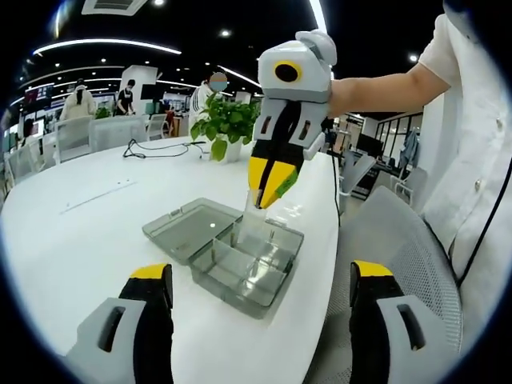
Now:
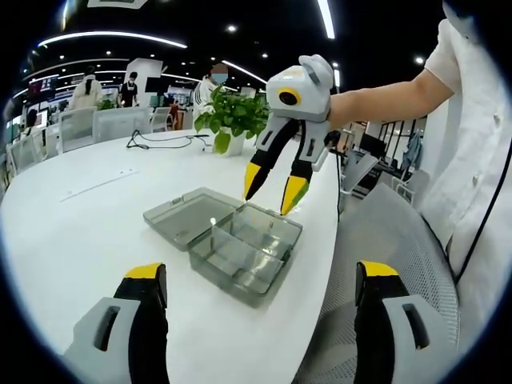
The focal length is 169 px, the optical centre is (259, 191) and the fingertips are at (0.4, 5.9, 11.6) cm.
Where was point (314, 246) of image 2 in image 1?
[316, 253]
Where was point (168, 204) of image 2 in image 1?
[167, 216]
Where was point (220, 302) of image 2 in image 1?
[223, 314]
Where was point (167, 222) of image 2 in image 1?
[167, 235]
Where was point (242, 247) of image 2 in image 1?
[243, 259]
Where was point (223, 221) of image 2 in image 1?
[223, 232]
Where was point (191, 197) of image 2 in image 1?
[190, 208]
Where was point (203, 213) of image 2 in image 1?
[203, 225]
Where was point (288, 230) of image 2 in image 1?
[289, 239]
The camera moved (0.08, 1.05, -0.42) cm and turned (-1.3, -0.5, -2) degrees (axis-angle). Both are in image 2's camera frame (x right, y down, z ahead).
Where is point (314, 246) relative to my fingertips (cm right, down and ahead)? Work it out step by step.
Match in image 1: (316, 253)
Lens distortion: small
Corrected for the turn = (316, 253) rotated by (1.3, 0.5, 2) degrees = (315, 251)
Shift in y = 251 - 246 = 5 px, too small to triangulate
Depth by eye: about 31.0 cm
Right of the camera: about 11.0 cm
Down from the camera: about 10.9 cm
Offset = (right, down, depth) - fingertips = (11.0, 10.9, 31.0) - (0.4, 5.9, 11.6) = (10.6, 5.0, 19.4) cm
Between the fingers? no
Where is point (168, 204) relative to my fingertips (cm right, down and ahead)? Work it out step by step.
Match in image 1: (167, 216)
Lens distortion: too large to triangulate
Depth by eye: about 28.1 cm
Right of the camera: about -17.0 cm
Down from the camera: about 2.5 cm
Offset = (right, down, depth) - fingertips = (-17.0, 2.5, 28.1) - (0.4, 5.9, 11.6) = (-17.4, -3.4, 16.5) cm
Between the fingers? no
